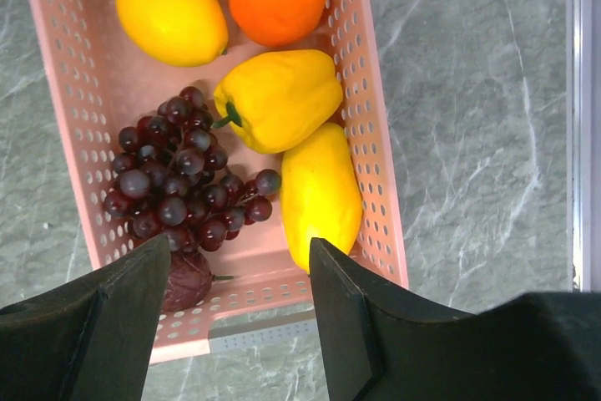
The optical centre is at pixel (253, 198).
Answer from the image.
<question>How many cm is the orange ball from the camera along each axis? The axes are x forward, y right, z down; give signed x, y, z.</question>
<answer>(24.8, 1.5, -12.2)</answer>
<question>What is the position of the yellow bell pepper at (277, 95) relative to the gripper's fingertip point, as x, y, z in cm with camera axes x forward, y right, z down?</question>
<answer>(9.8, 2.2, -8.9)</answer>
